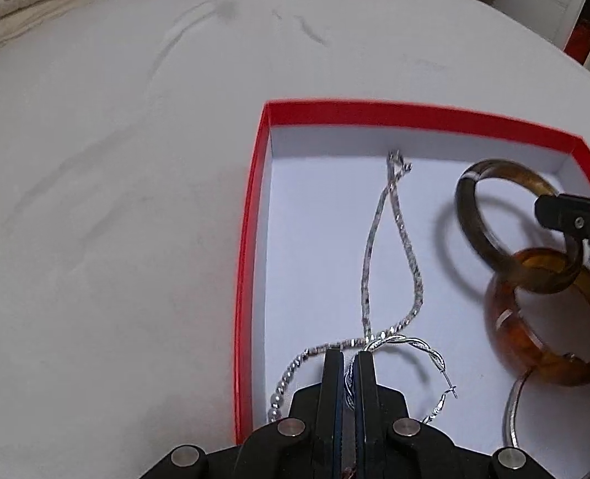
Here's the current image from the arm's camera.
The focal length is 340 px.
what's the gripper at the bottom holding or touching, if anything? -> its closed fingers are right over a silvery twisted hoop, but it's not clear whether they're gripping it.
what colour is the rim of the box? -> the rim of the box is red.
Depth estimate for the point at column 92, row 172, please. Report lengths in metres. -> 0.198 m
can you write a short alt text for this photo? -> a black gripper reaches over a shallow box of jewellery sitting on a pale surface.
